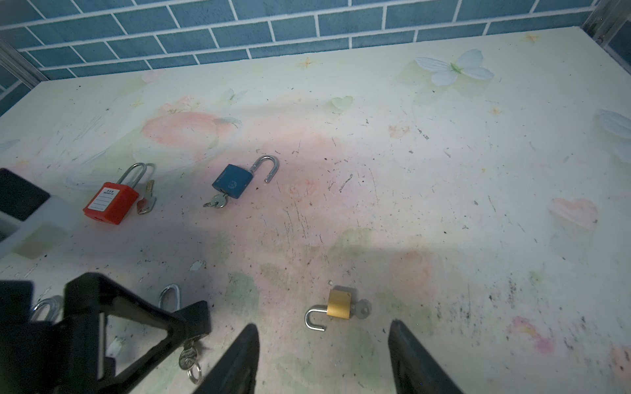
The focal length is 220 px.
1. in this photo, which way does the small key at <220, 200> have to slide to end up at the brass padlock at <338, 307>: right or left?
[1] left
[2] right
2
2. In image coordinates, must the brass padlock at <338, 307> move up or down to reach the small key at <220, 200>?
[1] up
[2] down
1
3. Keeping the gripper still, would the shackle at <136, 164> need to go left to be in line with it?
[1] No
[2] Yes
1
4. To get to the shackle at <136, 164>, does the brass padlock at <338, 307> need to travel up or down in the frame?
[1] up
[2] down
1
